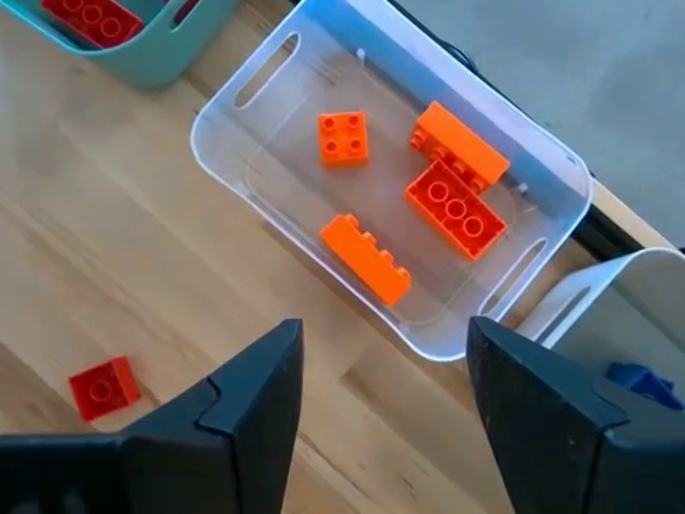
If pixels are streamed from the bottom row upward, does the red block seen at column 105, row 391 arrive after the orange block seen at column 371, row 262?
No
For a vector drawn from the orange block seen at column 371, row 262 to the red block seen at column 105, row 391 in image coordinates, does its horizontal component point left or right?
Left
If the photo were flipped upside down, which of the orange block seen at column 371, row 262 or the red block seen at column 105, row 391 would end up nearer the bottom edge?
The orange block
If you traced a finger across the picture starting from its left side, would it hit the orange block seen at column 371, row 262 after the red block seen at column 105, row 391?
Yes
